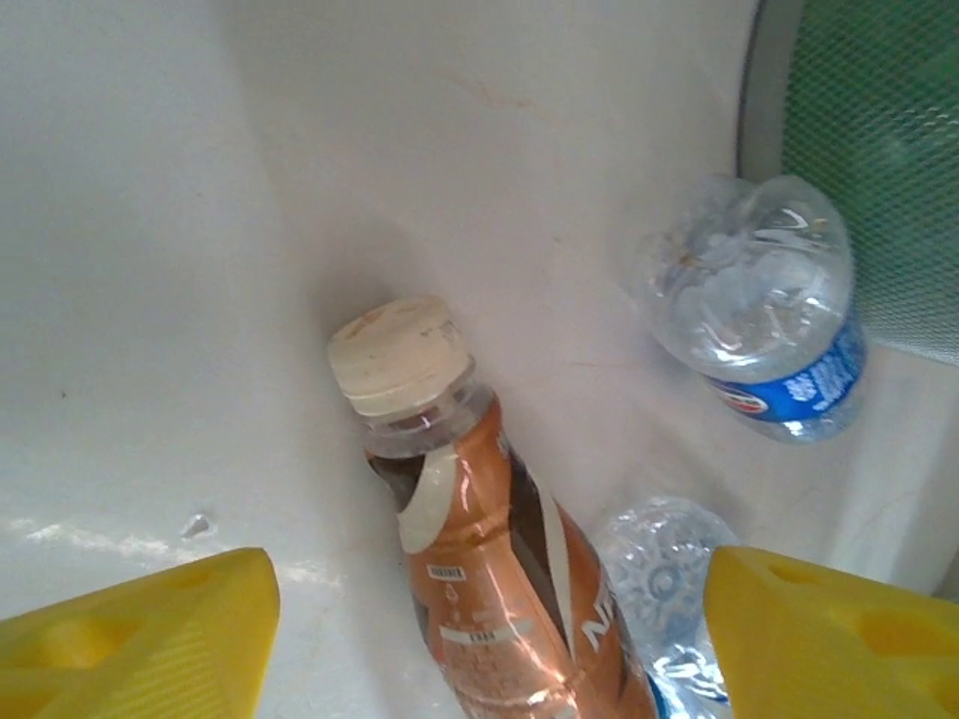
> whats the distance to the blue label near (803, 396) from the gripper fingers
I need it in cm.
15.6
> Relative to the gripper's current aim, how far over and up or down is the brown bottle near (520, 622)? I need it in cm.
right by 0.8, down by 5.2
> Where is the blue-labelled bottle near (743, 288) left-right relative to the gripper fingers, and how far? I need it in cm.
right by 7.4
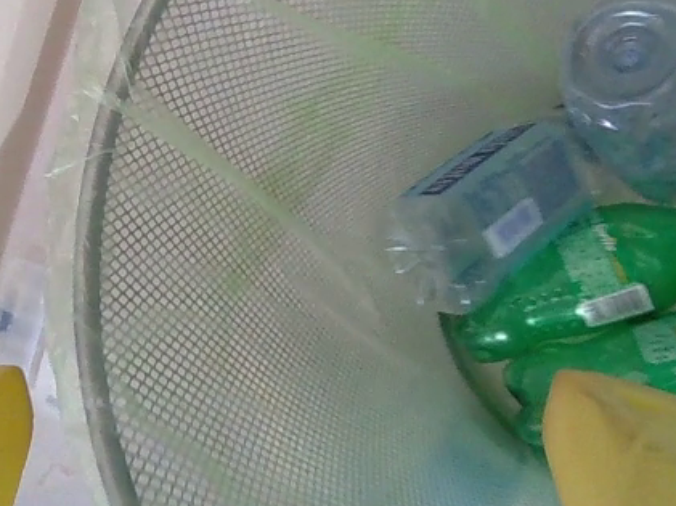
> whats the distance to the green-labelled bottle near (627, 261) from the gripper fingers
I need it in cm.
27.2
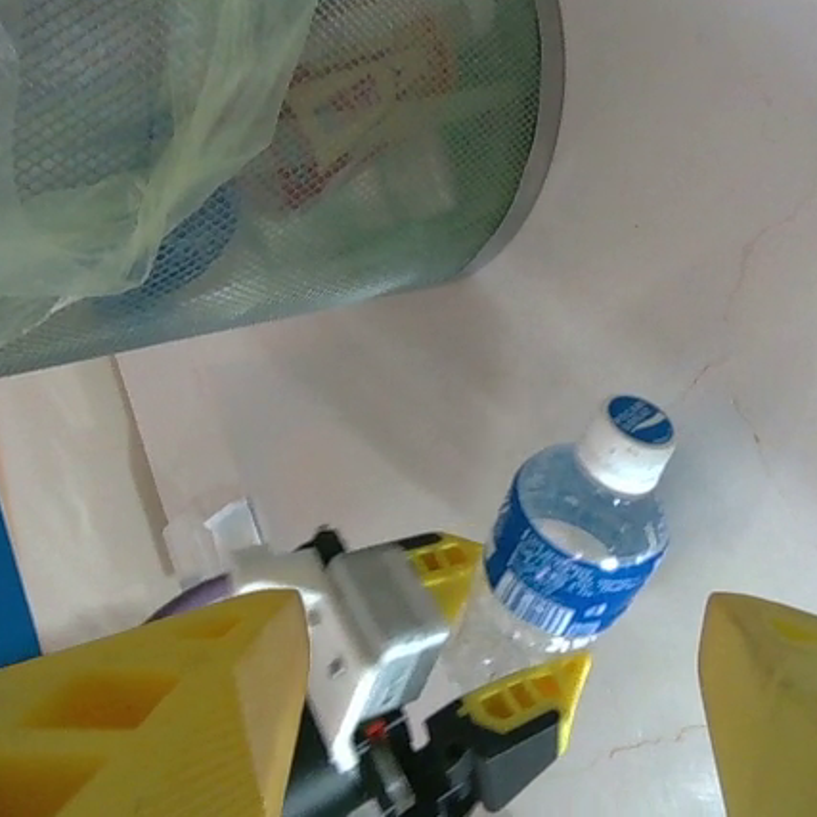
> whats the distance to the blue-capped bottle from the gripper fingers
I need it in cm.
18.7
